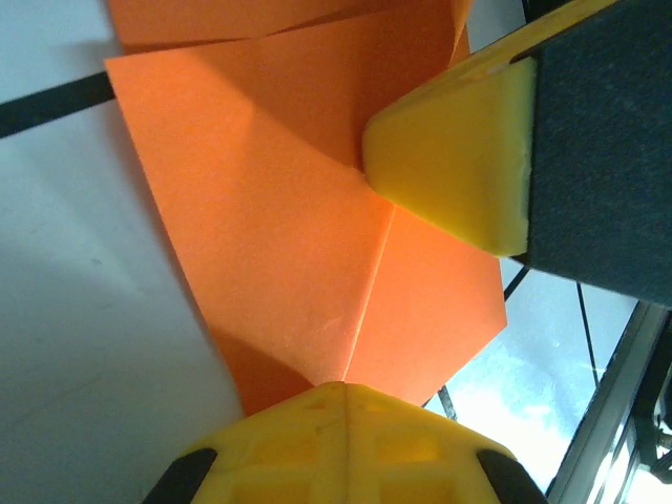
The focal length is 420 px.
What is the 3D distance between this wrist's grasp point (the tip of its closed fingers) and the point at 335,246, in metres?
0.04

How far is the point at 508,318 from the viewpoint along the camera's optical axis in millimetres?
148

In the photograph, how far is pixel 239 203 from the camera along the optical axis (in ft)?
0.26

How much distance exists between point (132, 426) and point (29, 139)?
4.7 cm

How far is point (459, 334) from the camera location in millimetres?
128

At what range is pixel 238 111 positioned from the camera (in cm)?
7.7

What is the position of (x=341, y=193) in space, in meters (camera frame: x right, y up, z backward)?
(0.002, 0.014, -0.094)

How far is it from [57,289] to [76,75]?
0.03 m

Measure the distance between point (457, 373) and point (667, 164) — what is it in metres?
0.08

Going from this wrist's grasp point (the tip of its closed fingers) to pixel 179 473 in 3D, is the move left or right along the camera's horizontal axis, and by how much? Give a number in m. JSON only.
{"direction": "left", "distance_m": 0.023}

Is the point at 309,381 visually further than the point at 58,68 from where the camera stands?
Yes

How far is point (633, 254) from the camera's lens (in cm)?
6.9

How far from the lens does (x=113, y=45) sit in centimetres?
6.3

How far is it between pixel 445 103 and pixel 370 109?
27 millimetres

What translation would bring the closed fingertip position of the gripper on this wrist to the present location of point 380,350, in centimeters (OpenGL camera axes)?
(1.0, 1.0, -1.2)

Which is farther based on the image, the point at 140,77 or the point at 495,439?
the point at 495,439

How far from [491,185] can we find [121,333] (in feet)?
0.22

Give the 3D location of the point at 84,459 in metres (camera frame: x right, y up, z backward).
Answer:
(-0.039, -0.032, -0.064)

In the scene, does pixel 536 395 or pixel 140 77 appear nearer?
pixel 140 77

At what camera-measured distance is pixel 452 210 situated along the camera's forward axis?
0.08m

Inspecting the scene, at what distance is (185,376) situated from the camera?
0.07m

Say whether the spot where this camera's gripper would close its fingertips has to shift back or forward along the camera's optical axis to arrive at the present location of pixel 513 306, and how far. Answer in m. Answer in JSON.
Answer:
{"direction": "forward", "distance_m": 0.056}

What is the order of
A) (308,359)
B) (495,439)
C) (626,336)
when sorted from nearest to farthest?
(308,359)
(495,439)
(626,336)

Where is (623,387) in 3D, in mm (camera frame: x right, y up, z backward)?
(169, -78, -240)

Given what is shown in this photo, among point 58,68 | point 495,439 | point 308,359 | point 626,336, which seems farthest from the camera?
point 626,336

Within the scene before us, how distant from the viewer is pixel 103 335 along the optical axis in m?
0.07

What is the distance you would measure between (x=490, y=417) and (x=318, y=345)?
0.282ft
